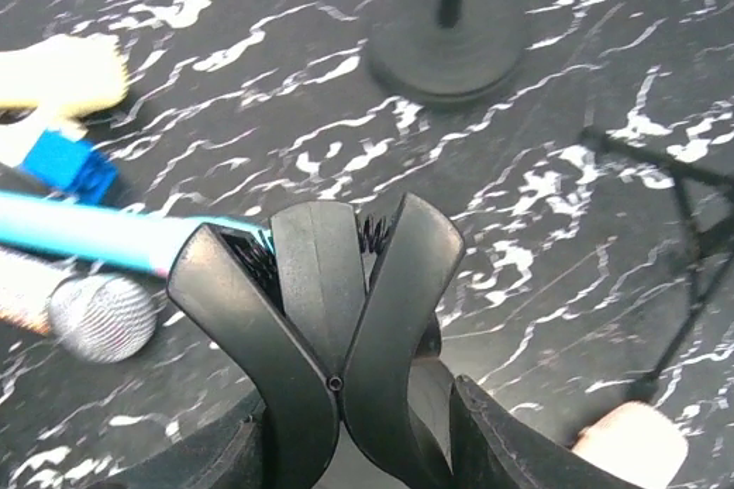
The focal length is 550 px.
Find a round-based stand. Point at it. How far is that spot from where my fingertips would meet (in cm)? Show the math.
Where the fingertips would meet: pixel (369, 389), depth ≈ 14.9 cm
Round-based stand: pixel (445, 48), depth ≈ 36.8 cm
Ahead = object depth - fingertip depth = 36.8 - 14.9 = 21.9 cm
Right of the fingertips ≈ 4.9 cm
Down from the fingertips ≈ -19.8 cm
Total distance = sqrt(ahead^2 + right^2 + down^2) = sqrt(21.9^2 + 4.9^2 + (-19.8)^2) = 29.9 cm
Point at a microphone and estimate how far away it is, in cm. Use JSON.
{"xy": [100, 316], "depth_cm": 30.6}
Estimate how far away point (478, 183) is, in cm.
36.3
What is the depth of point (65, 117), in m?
0.368
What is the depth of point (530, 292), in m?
0.344
